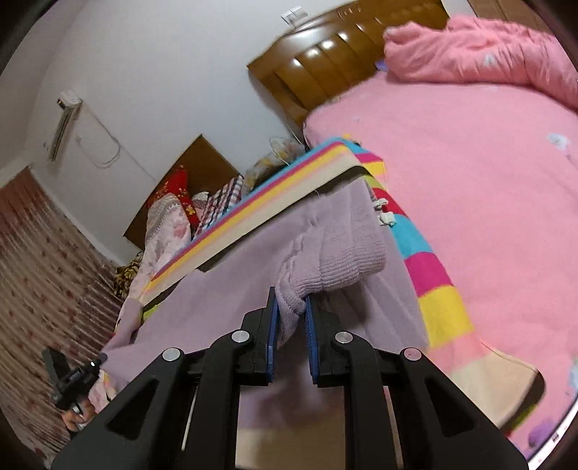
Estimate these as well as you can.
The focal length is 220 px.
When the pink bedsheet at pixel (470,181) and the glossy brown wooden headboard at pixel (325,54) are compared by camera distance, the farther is the glossy brown wooden headboard.
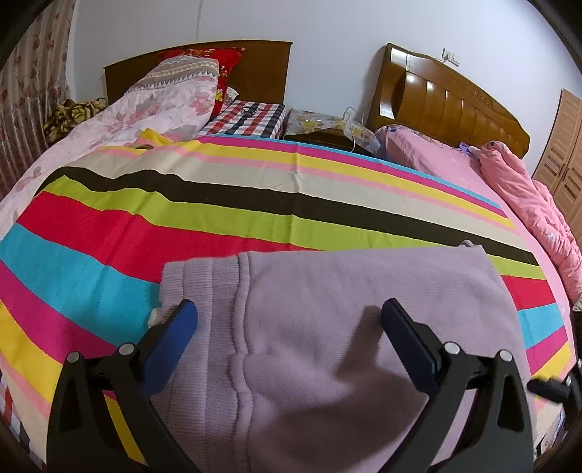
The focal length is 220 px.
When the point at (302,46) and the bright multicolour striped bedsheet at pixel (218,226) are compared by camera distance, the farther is the point at (302,46).
